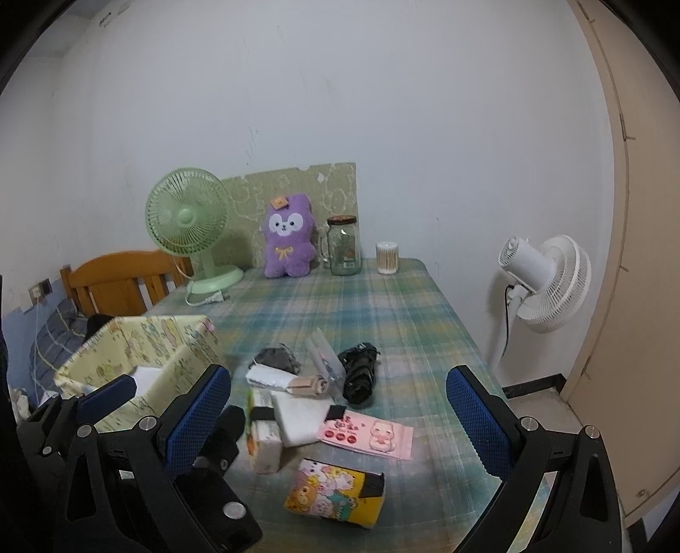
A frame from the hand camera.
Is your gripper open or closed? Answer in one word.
Open

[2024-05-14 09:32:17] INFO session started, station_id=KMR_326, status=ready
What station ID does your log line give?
KMR_326

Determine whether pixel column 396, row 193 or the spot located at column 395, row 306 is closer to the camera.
Between the spot located at column 395, row 306 and pixel column 396, row 193, the nearer to the camera turns out to be the spot located at column 395, row 306.

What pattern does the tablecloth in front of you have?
Plaid

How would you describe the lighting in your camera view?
Somewhat dim indoor light

